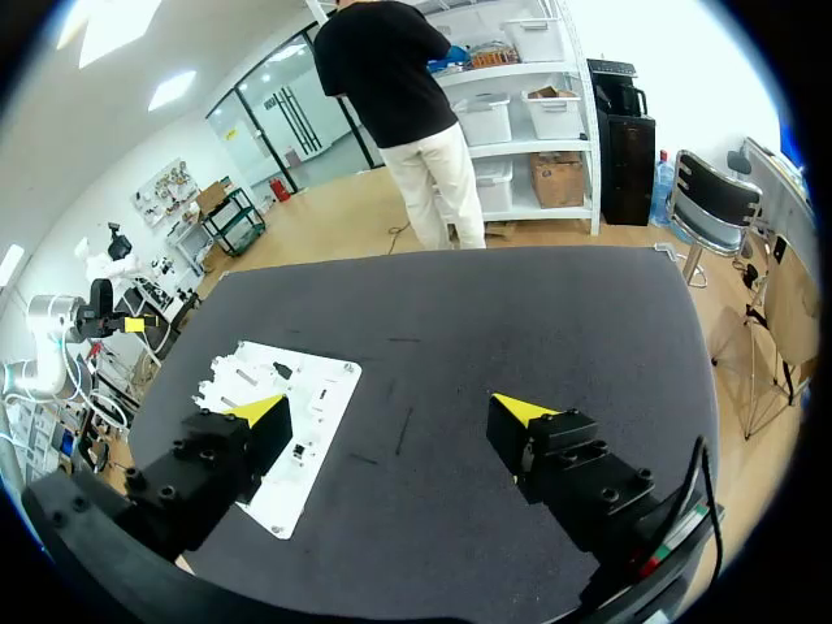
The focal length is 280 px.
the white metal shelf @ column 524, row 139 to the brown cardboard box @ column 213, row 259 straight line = 3850 millimetres
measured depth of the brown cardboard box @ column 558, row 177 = 1115 millimetres
